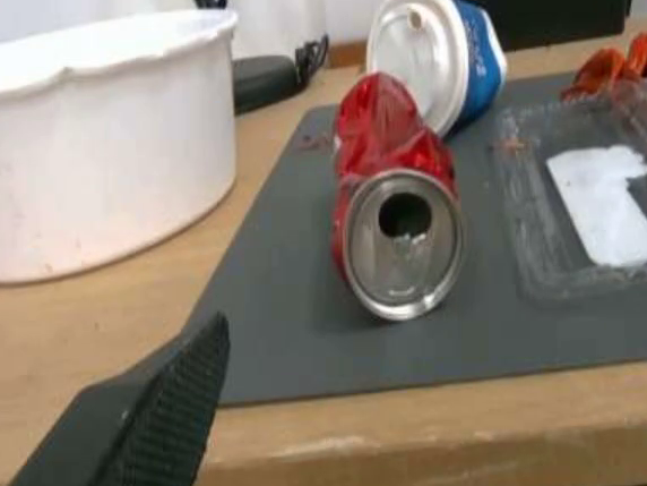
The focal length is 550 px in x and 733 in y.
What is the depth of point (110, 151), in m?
0.319
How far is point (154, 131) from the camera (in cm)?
33.2
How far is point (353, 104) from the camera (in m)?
0.334
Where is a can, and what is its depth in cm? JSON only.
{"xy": [431, 40], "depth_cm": 39.1}
